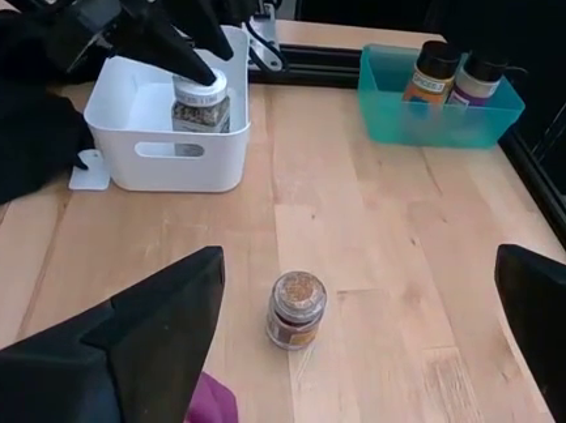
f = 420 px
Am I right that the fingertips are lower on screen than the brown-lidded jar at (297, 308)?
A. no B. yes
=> A.
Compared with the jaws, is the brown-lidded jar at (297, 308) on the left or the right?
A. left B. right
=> A.
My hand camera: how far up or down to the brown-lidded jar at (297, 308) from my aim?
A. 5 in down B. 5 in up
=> A.
